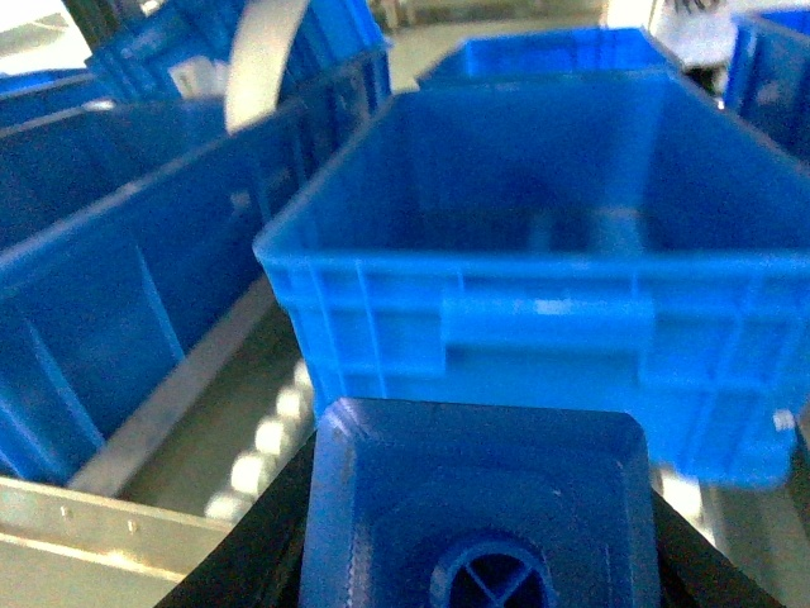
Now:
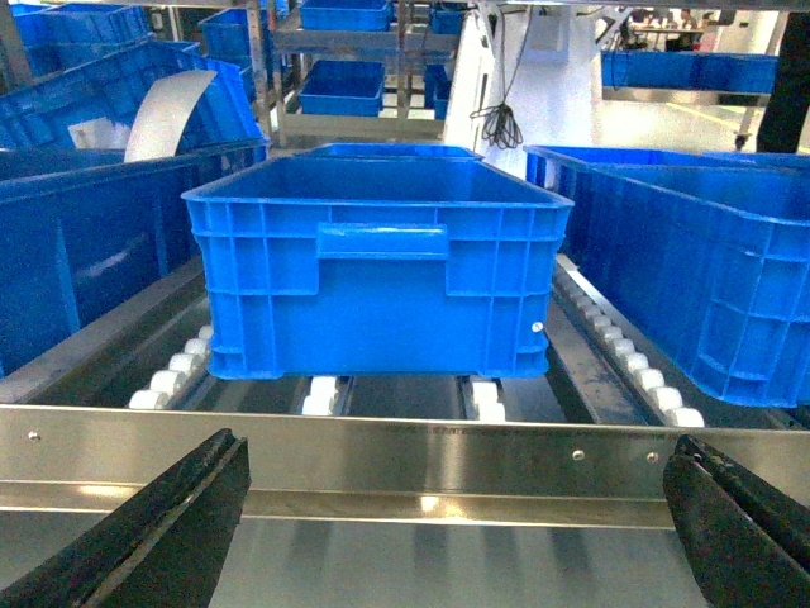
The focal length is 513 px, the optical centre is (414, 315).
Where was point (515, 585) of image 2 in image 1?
out of view
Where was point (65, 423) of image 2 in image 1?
[159, 525]
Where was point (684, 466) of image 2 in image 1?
on the gripper
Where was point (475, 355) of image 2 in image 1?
[672, 446]
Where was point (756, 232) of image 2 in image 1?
out of view
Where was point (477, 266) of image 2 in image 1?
[695, 347]
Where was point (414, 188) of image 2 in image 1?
[575, 119]
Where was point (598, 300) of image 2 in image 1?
out of view
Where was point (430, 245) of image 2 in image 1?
[620, 330]
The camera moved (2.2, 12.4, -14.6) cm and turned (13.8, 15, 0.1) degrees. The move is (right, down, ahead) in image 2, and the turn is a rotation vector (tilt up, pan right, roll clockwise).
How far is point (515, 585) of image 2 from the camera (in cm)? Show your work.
Match in image 1: out of view, so can't triangulate
Estimated depth ~ 66.0 cm
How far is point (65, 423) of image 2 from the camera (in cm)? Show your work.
Match in image 1: (159, 525)
Lens distortion: small
Without the rotation = (159, 525) rotated by (-13.8, -15, -0.1) degrees = (-106, 760)
Disparity in y = 760 - 423 = 337 px
Pixels from centre = 760 - 315 = 445 px
Depth = (focal length * move down - pixels from centre * move ahead) / disparity = (513 * 12.4 - 445 * (-14.6)) / 337 = (6361.2 - (-6497)) / 337 = 12858.2 / 337 = 38.2 cm
